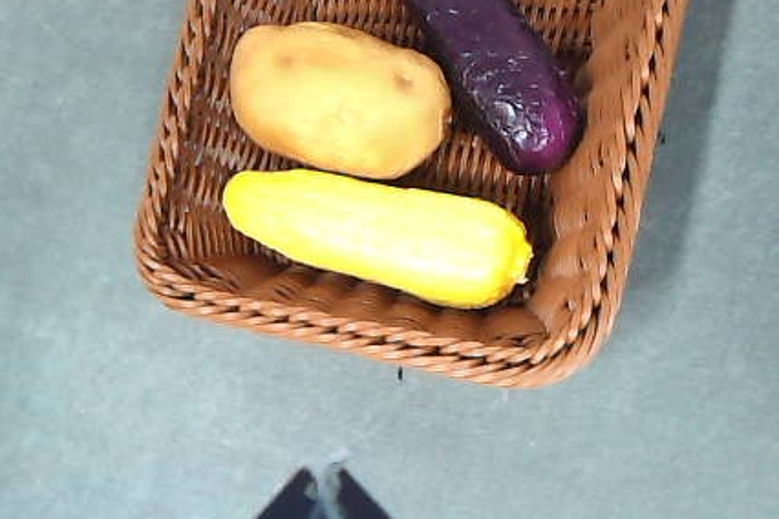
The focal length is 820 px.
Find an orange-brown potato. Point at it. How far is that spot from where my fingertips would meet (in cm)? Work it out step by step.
Where the fingertips would meet: at (331, 485), depth ≈ 13.4 cm
Orange-brown potato: at (328, 95), depth ≈ 31.8 cm
Forward = object depth - fingertip depth = 31.8 - 13.4 = 18.4 cm
Right of the fingertips ≈ -0.2 cm
Down from the fingertips ≈ -11.5 cm
Distance = sqrt(forward^2 + right^2 + down^2) = sqrt(18.4^2 + (-0.2)^2 + (-11.5)^2) = 21.7 cm
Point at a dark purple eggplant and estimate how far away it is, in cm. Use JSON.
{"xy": [511, 86], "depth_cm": 31.9}
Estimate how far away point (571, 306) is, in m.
0.298
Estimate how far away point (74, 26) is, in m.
0.436
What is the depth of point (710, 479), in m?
0.329
